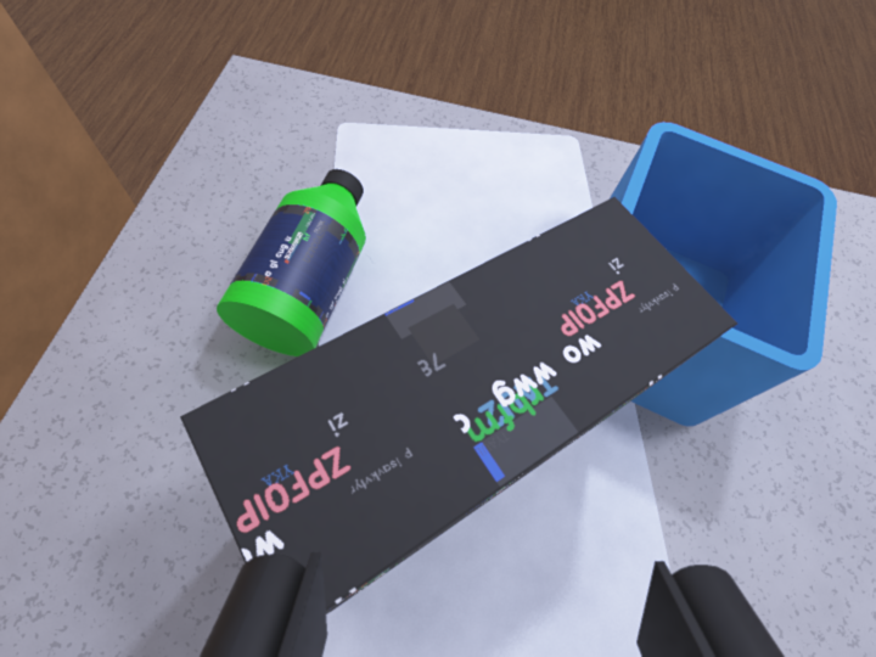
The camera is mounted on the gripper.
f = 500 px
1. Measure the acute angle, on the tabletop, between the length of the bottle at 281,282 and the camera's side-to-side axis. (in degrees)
73
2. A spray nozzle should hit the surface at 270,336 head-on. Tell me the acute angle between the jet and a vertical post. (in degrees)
90
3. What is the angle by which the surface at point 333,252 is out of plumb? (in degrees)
42
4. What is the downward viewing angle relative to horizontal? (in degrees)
63
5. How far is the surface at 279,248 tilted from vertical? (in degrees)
82
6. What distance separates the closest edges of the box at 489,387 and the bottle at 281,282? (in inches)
2.3
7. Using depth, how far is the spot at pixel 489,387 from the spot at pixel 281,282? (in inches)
6.6
